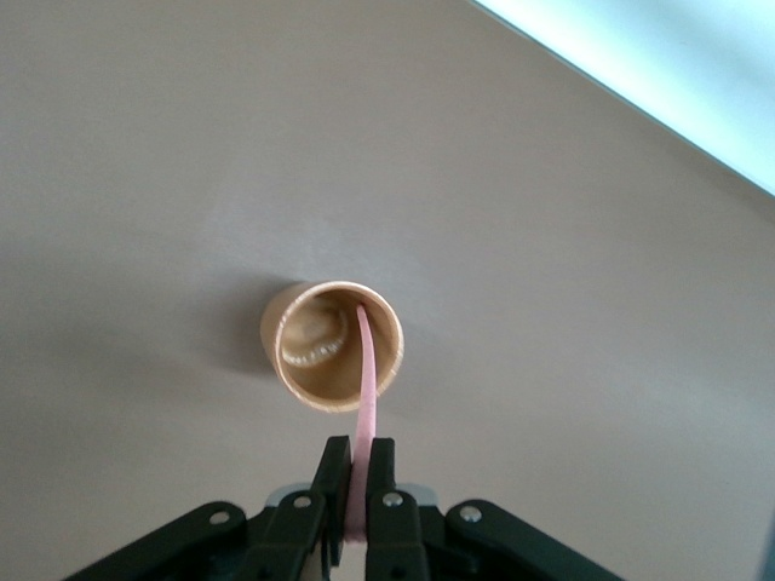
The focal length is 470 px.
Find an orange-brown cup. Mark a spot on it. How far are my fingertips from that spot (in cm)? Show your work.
Where the fingertips would meet: pixel (359, 463), depth ≈ 16.4 cm
Orange-brown cup: pixel (310, 335), depth ≈ 37.7 cm
Ahead = object depth - fingertip depth = 37.7 - 16.4 = 21.3 cm
Right of the fingertips ≈ -5.3 cm
Down from the fingertips ≈ -2.5 cm
Total distance = √(ahead² + right² + down²) = √(21.3² + (-5.3)² + (-2.5)²) = 22.1 cm
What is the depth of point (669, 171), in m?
0.513
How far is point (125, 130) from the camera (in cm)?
34.6
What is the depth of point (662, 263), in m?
0.515
